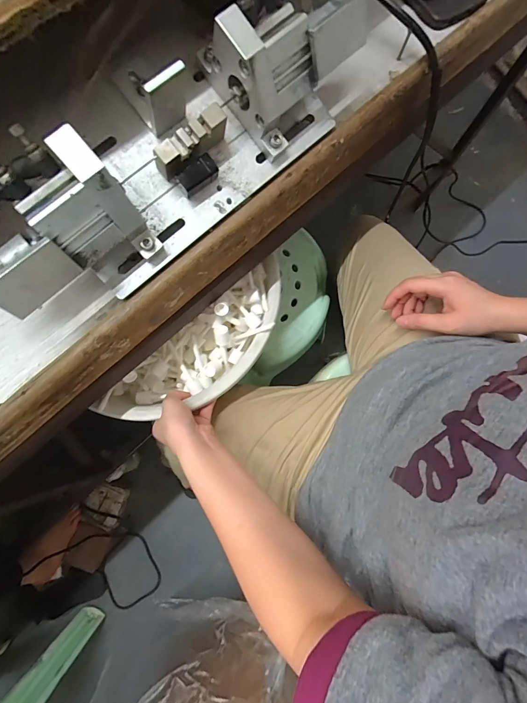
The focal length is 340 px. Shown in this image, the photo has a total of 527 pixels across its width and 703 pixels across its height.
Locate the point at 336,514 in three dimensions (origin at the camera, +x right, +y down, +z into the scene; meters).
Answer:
(0.069, 0.156, 0.323)

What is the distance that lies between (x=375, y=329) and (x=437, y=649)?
37.5 cm

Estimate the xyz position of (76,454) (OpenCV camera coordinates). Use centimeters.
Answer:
(-39.2, 21.6, 70.7)

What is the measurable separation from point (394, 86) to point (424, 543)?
43.1 centimetres

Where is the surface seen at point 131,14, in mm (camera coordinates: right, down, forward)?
(-114, -291, 289)

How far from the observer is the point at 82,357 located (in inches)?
12.22

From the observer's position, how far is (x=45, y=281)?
0.253 m

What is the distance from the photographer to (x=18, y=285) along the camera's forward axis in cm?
24.3

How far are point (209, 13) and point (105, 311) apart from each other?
11.34 inches

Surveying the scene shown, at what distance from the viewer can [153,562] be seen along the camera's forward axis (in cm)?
93.4

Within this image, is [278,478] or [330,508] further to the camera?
[278,478]

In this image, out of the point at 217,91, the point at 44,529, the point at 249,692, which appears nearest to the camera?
the point at 217,91

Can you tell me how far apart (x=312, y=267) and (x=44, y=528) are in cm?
92.0

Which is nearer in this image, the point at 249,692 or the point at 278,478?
the point at 278,478

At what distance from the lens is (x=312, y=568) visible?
0.279 meters

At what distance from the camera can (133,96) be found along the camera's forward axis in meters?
0.299

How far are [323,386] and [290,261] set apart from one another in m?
0.284

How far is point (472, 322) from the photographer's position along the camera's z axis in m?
0.374

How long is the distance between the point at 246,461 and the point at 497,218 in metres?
1.315

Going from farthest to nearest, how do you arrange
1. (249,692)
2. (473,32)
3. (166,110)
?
1. (249,692)
2. (473,32)
3. (166,110)

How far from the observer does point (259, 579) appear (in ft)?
0.897

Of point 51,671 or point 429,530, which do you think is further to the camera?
point 51,671

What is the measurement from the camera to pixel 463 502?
0.166m
